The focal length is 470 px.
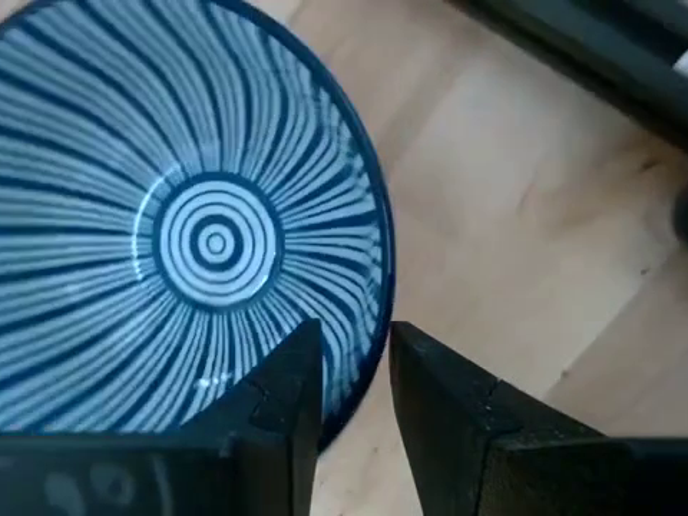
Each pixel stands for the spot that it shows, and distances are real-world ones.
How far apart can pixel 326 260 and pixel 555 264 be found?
0.064 meters

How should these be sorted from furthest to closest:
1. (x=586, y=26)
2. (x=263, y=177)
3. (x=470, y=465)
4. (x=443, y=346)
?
(x=263, y=177) → (x=586, y=26) → (x=443, y=346) → (x=470, y=465)

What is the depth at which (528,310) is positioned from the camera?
134 mm

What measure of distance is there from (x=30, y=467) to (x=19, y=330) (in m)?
0.116

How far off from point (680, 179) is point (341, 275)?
9.1cm

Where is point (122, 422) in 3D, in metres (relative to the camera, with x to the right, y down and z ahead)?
(-0.063, 0.046, 0.127)

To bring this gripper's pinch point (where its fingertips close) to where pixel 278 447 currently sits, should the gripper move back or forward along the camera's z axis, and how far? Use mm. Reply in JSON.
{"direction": "back", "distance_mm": 53}

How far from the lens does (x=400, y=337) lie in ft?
0.311

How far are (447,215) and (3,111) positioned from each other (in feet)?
0.419

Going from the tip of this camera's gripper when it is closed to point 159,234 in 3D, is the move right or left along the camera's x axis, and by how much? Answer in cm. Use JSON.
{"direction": "left", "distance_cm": 6.0}

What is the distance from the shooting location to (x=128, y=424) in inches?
4.99

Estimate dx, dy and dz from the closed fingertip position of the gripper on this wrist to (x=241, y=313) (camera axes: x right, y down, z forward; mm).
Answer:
(-35, -3, 29)

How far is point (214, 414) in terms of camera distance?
2.48 inches

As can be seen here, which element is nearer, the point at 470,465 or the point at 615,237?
the point at 470,465

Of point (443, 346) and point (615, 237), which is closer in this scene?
point (443, 346)

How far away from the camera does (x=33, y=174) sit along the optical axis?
0.421 feet

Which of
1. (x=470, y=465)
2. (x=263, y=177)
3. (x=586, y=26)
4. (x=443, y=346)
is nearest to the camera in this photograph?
(x=470, y=465)

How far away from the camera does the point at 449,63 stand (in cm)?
13.4

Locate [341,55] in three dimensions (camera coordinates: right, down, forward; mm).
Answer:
(-1, -59, 137)

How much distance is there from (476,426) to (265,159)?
0.096 metres

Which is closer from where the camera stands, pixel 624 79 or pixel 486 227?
pixel 624 79

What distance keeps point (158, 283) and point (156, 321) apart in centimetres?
1.2

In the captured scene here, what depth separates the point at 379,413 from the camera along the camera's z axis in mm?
146

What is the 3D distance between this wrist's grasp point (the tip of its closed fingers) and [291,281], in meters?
0.035

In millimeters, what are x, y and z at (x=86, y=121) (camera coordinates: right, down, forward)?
(-74, -39, 128)

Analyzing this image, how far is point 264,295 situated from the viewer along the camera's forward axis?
5.42 inches

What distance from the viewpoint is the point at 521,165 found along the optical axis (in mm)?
133
